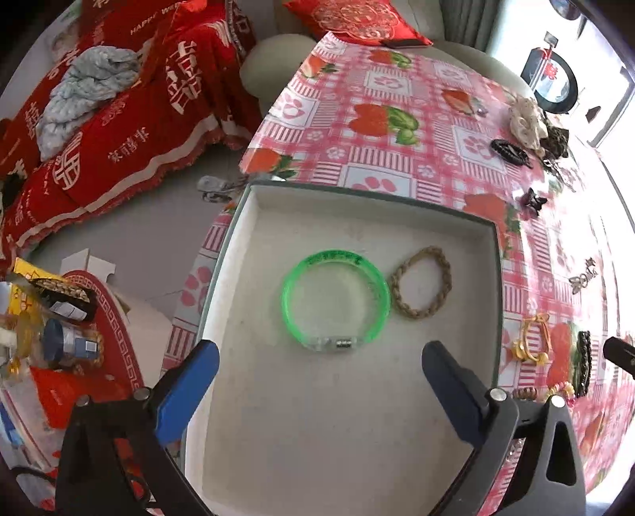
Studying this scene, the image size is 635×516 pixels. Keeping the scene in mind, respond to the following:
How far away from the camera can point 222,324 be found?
0.577 ft

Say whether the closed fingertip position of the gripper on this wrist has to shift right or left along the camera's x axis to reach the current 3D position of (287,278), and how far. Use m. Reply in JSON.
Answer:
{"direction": "left", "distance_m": 0.023}

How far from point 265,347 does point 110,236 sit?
1.22 meters

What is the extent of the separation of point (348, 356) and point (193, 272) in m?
0.15

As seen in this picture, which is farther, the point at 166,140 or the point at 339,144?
the point at 166,140

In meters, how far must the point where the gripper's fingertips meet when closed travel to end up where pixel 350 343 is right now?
0.05

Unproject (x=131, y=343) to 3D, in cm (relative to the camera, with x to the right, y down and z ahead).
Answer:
(-39.0, 15.0, 38.0)

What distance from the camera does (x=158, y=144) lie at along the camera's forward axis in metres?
0.67

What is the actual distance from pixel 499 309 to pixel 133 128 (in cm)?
106.3

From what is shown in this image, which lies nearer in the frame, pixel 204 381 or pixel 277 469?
pixel 204 381

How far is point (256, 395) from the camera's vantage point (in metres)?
0.16

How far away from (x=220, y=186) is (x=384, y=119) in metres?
0.21

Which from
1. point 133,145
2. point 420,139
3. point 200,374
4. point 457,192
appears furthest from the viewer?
point 133,145

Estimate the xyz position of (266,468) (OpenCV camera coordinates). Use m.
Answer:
(-0.041, 0.152, 0.141)

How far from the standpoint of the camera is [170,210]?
875mm

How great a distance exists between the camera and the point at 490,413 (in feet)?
0.18

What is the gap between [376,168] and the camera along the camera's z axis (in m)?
0.23

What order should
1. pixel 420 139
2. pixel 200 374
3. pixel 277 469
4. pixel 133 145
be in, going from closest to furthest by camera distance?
pixel 200 374 → pixel 277 469 → pixel 420 139 → pixel 133 145

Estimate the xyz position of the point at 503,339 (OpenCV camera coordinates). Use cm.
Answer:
(16.2, 6.0, 16.6)

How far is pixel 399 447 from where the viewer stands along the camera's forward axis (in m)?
0.14

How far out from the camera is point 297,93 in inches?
10.60

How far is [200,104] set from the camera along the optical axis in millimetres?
595

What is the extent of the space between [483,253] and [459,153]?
14.1 cm

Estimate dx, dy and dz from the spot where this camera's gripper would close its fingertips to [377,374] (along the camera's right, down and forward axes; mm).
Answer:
(42, 39, 32)

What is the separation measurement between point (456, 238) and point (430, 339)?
0.09m

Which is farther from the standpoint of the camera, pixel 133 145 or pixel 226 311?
pixel 133 145

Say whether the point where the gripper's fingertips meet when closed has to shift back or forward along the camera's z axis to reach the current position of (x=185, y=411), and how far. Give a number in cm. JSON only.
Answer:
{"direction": "back", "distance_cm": 6.1}
